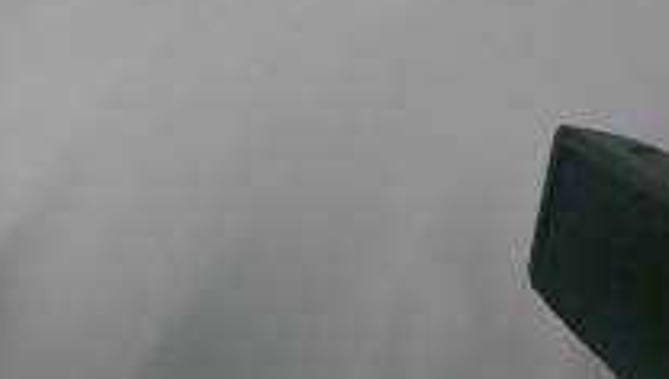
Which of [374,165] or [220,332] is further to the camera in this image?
[374,165]

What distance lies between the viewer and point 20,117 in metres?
0.150

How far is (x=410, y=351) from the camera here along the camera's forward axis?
0.414 ft

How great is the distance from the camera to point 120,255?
0.133 meters

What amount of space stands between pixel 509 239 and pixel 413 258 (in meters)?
0.019

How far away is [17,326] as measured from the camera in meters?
0.124

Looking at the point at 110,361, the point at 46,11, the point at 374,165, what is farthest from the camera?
the point at 46,11

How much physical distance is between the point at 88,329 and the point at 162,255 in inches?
0.79

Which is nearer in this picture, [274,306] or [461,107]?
[274,306]

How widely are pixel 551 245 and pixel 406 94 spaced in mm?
62

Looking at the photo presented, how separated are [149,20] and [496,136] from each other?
0.280 feet

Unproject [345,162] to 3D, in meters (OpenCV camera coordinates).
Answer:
(0.002, -0.006, 0.147)

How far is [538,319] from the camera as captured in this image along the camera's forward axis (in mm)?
131

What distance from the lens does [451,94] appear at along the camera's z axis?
0.158 metres

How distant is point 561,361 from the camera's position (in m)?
0.127

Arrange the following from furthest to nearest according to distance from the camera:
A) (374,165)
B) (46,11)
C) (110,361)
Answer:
(46,11)
(374,165)
(110,361)

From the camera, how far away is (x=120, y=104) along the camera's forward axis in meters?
0.153

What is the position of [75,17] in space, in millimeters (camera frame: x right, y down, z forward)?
(-65, -44, 168)

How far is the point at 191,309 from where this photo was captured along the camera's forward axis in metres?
0.128

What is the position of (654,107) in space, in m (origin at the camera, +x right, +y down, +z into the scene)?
(0.065, -0.017, 0.158)

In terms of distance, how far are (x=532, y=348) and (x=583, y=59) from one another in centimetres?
7.0

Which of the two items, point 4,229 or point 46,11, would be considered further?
point 46,11

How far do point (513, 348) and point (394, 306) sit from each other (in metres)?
0.021
